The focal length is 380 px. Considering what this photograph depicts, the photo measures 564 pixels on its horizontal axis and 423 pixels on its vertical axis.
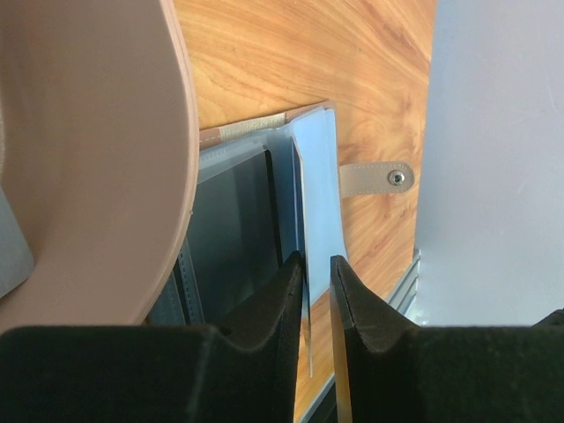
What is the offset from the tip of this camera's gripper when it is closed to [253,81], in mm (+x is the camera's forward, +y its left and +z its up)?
(3, 26, 71)

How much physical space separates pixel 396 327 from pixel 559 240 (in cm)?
52.0

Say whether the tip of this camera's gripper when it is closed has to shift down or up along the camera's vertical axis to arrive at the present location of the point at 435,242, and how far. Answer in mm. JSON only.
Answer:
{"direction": "down", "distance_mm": 27}

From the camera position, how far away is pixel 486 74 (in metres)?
0.468

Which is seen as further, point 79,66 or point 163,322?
point 163,322

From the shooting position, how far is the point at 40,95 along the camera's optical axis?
8.7cm

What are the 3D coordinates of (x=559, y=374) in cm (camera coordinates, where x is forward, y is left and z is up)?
(2.9, -2.3, -1.4)

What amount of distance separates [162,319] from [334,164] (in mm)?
121

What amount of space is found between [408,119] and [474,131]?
162mm

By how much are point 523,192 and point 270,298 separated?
1.643 ft

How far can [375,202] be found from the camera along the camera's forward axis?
1.059 ft

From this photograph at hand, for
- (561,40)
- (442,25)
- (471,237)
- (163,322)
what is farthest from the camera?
(471,237)

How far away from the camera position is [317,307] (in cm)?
23.7

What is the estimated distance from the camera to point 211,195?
0.432 ft

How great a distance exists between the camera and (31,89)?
85mm

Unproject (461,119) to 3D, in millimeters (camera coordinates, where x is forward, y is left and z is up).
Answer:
(495, -243, 125)

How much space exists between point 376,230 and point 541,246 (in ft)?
1.000

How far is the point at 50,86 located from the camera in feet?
0.284

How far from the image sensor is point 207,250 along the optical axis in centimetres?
13.0

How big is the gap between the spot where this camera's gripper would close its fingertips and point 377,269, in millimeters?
224

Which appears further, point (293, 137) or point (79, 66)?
point (293, 137)

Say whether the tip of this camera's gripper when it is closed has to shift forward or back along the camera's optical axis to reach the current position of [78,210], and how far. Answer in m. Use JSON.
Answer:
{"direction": "back", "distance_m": 0.061}

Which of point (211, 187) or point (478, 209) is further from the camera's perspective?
point (478, 209)

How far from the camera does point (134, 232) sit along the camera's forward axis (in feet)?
0.267

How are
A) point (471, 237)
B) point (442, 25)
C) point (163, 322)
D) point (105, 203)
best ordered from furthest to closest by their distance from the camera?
point (471, 237) > point (442, 25) > point (163, 322) > point (105, 203)

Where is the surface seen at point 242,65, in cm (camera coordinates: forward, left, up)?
(14.5, 1.4, 5.5)

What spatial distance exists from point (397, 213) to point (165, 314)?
32.0 centimetres
